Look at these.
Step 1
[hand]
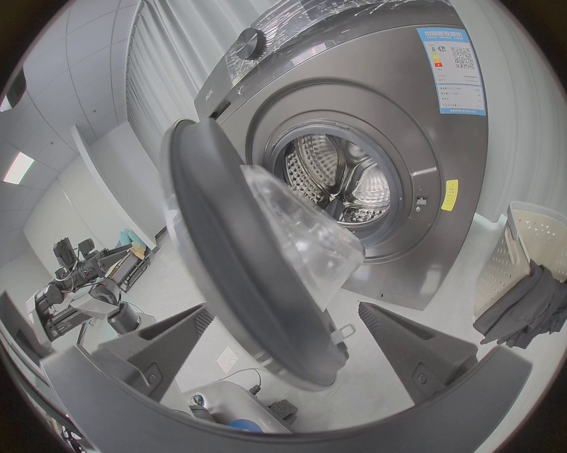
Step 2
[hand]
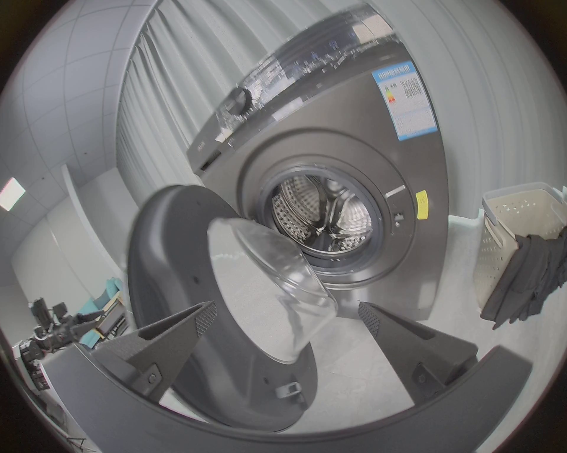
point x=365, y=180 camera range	252 millimeters
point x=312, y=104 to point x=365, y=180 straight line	157 millimeters
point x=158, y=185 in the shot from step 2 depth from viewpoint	1678 millimeters
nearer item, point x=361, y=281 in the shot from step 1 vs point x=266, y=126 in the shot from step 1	Point x=266, y=126 in the shot from step 1
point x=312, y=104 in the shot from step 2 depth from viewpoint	208 millimeters
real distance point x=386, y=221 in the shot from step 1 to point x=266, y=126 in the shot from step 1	310 millimeters
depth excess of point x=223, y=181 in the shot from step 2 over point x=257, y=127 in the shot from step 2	139 millimeters
